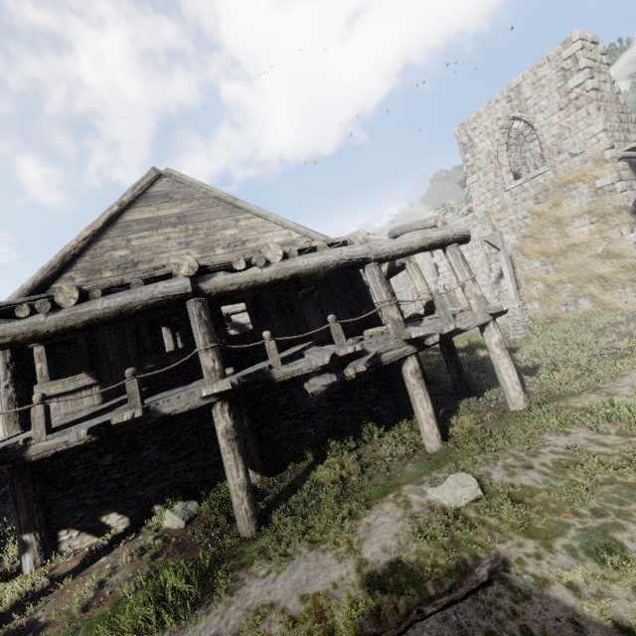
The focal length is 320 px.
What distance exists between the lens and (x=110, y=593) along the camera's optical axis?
17.8ft

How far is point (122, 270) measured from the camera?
8.68 meters

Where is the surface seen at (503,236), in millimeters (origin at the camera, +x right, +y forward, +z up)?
(8961, 15375, 3964)

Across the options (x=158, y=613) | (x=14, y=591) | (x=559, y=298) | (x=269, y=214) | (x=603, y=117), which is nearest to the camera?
(x=158, y=613)

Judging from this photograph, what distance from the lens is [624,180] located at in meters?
12.7

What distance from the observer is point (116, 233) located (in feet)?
28.6

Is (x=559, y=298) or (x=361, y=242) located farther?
(x=559, y=298)

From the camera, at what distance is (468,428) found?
774 centimetres

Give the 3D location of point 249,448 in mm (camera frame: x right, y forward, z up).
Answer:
(-1702, 7949, -3267)

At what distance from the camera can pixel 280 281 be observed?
720 cm

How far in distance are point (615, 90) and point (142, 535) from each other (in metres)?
22.7

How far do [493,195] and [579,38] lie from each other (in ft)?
20.7

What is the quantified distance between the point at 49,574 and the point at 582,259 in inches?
795

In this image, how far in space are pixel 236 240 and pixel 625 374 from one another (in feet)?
35.1

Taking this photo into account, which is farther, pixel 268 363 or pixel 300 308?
pixel 300 308

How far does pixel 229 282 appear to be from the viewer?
22.4 feet

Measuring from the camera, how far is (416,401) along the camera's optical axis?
24.0 feet

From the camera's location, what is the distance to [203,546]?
6.09m

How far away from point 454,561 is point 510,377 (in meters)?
5.21

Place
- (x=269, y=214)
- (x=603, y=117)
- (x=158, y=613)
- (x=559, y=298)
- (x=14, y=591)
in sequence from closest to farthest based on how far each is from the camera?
(x=158, y=613)
(x=14, y=591)
(x=269, y=214)
(x=603, y=117)
(x=559, y=298)

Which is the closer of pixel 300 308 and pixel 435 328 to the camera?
pixel 435 328

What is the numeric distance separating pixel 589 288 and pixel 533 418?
1086cm

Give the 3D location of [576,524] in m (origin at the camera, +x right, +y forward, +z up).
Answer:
(3.30, 4.05, -2.63)
